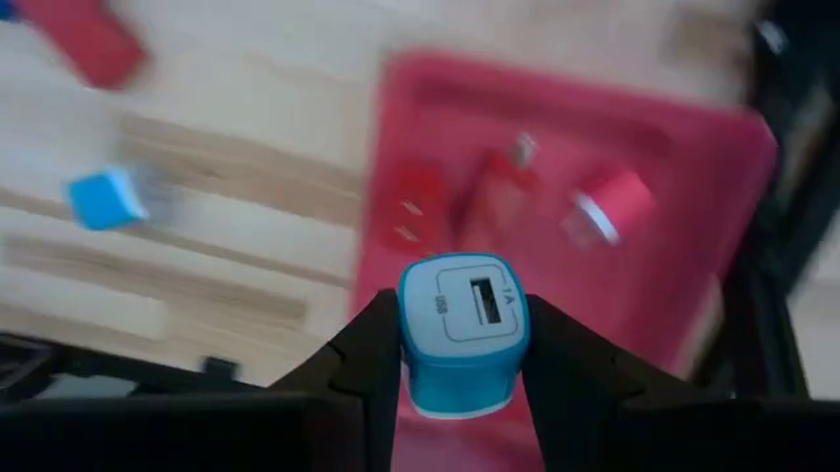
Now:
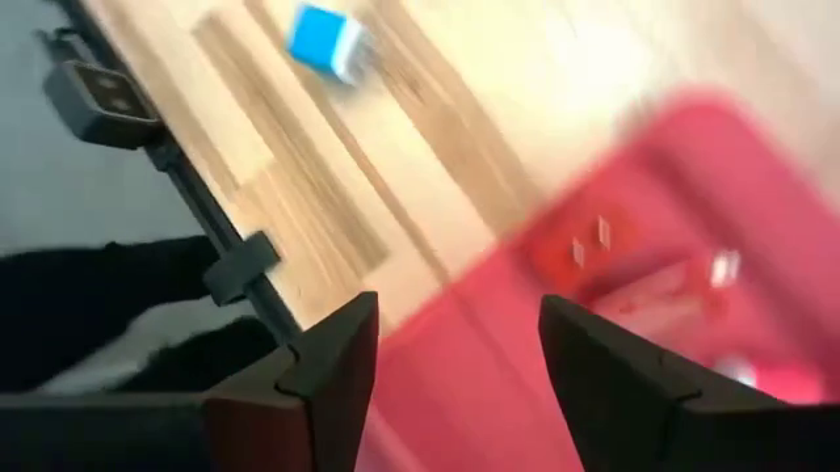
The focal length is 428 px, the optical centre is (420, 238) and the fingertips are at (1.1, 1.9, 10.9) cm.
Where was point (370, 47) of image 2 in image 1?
[150, 170]
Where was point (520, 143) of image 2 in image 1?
[323, 152]
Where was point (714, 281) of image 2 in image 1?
[525, 163]
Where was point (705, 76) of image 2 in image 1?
out of view
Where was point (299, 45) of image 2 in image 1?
[92, 220]
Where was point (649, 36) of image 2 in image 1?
out of view
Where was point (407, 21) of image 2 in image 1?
[160, 125]
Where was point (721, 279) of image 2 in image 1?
[529, 157]
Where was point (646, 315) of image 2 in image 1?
[499, 213]
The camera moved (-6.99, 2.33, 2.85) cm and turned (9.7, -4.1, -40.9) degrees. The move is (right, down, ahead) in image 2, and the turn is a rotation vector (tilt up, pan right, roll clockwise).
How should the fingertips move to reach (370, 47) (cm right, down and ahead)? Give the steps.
Same point in image 1: (150, 170)
Lens distortion: small
Without the rotation = (150, 170) rotated by (-9.7, 4.1, 40.9) degrees = (276, 101)
Shift in x = 276 - 370 = -94 px
Pixels from centre = 276 - 420 = -144 px
Depth = (focal length * move right - pixels from centre * move ahead) / shift = (428 * (-6.99) - (-144) * 2.85) / (-94) = (-2991.72 - (-410.4)) / (-94) = -2581.32 / (-94) = 27.5 cm
Right of the camera = (x - centre x) * depth / focal length = (370 - 420) * 27.5 / 428 = -3.2 cm
Down from the camera = (y - centre y) * depth / focal length = (47 - 238) * 27.5 / 428 = -12.3 cm
Offset = (right, down, depth) - fingertips = (-3.2, -12.3, 27.5) - (1.1, 1.9, 10.9) = (-4.3, -14.2, 16.6) cm
If I closed now, would that point be between the fingertips? no
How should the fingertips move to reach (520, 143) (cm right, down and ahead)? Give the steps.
Same point in image 1: (323, 152)
Lens distortion: small
Without the rotation = (323, 152) rotated by (-9.7, 4.1, 40.9) degrees = (407, 190)
Shift in x = 407 - 520 = -113 px
Pixels from centre = 407 - 420 = -13 px
Depth = (focal length * move right - pixels from centre * move ahead) / shift = (428 * (-6.99) - (-13) * 2.85) / (-113) = (-2991.72 - (-37.05)) / (-113) = -2954.67 / (-113) = 26.1 cm
Right of the camera = (x - centre x) * depth / focal length = (520 - 420) * 26.1 / 428 = 6.1 cm
Down from the camera = (y - centre y) * depth / focal length = (143 - 238) * 26.1 / 428 = -5.8 cm
Offset = (right, down, depth) - fingertips = (6.1, -5.8, 26.1) - (1.1, 1.9, 10.9) = (5.0, -7.7, 15.2) cm
If I closed now, would that point be between the fingertips? no
